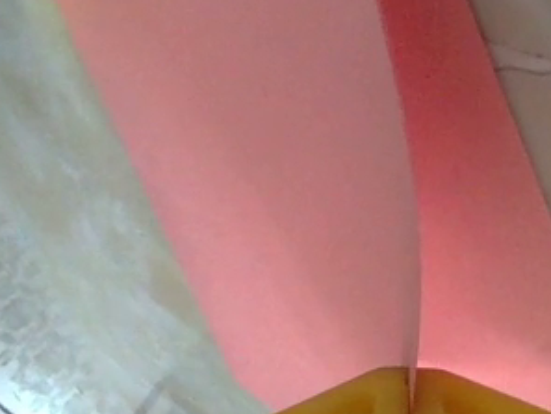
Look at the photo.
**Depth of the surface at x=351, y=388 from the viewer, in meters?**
roughly 0.085 meters

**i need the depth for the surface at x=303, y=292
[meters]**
roughly 0.140 meters

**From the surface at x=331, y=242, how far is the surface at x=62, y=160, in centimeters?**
roughly 10.7 centimeters

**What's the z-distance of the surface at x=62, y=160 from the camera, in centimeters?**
roughly 20.5 centimeters

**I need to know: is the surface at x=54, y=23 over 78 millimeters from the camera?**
yes

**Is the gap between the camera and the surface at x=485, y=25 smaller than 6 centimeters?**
no

